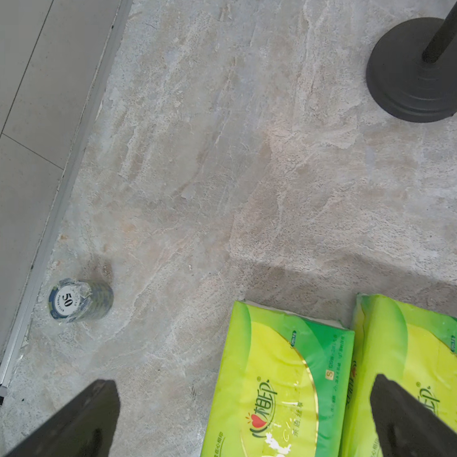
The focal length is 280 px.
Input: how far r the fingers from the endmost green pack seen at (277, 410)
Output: 12.1cm
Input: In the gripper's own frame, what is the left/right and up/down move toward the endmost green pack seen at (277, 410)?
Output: right by 2.2cm / down by 10.4cm
